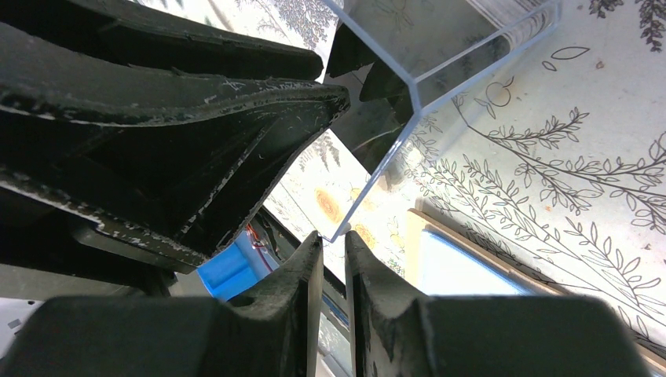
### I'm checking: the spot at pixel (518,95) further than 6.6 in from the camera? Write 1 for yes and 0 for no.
0

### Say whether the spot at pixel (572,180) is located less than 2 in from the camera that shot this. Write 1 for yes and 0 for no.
0

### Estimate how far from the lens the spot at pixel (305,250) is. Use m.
Around 0.114 m.

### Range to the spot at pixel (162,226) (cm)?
Close to 9.6 cm.

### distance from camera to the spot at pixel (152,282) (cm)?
Estimated at 10.5 cm.

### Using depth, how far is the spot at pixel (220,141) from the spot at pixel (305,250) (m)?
Somewhere around 0.044 m.

